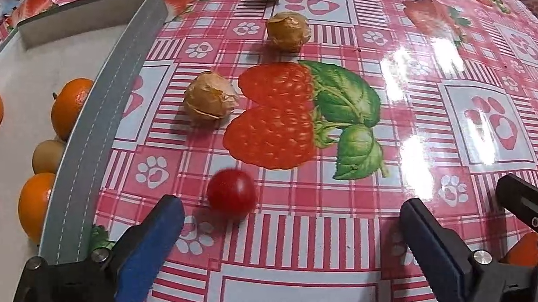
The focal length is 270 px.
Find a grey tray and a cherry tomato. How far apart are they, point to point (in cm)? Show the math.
Grey tray: at (84, 174), depth ~ 10.1 cm
Cherry tomato: at (231, 195), depth ~ 10.0 cm
Offset in the image plane ~ 7.7 cm
Depth offset = 10.1 - 10.0 = 0.1 cm
Distance = sqrt(offset in the image plane**2 + depth offset**2) = sqrt(7.7**2 + 0.1**2) = 7.7 cm
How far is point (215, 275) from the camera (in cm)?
9.7
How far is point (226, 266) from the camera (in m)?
0.100
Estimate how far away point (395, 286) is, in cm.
9.4
